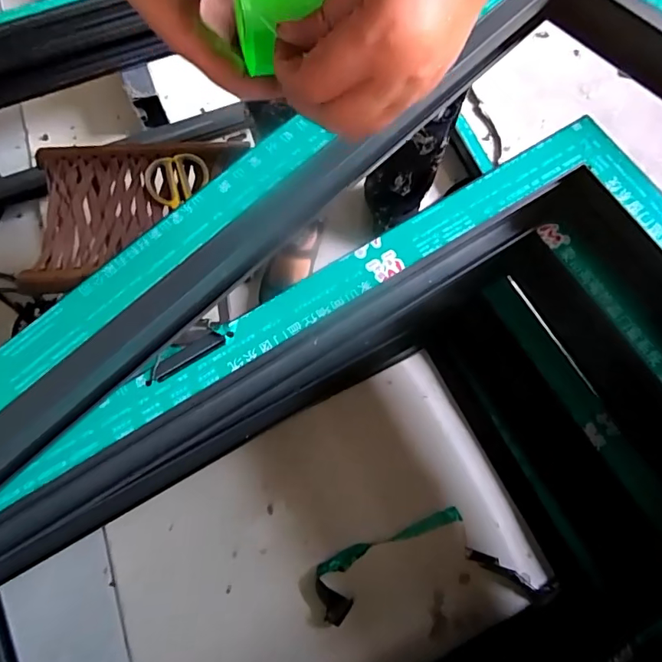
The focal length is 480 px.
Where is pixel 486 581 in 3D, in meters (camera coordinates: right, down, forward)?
(0.255, 0.413, 0.794)

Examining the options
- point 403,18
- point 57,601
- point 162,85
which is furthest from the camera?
point 162,85

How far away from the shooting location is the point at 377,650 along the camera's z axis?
2.463 feet

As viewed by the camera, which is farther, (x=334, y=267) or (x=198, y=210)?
(x=334, y=267)

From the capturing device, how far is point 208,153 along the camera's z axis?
73.6 cm

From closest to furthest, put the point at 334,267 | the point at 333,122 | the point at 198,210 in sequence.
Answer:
the point at 333,122, the point at 198,210, the point at 334,267

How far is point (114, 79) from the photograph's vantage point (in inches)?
42.08

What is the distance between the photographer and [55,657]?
2.487 feet

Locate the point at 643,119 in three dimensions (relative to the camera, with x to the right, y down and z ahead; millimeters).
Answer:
(707, -480, 1092)

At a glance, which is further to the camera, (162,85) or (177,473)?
(162,85)

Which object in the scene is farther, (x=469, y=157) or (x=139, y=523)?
(x=469, y=157)

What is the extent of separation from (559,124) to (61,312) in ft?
3.689

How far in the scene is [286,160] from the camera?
1.396 feet

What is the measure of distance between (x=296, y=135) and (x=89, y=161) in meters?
0.460

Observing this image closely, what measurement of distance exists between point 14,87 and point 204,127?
382 mm

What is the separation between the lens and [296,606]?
2.562 feet

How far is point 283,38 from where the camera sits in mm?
255

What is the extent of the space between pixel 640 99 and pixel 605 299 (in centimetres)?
84.5

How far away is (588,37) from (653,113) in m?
0.741

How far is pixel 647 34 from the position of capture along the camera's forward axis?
1.635 ft

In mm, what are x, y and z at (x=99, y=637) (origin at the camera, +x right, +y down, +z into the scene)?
(-369, 489, 771)

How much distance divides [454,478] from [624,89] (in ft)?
3.176

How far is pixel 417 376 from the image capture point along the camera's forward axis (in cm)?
89.6
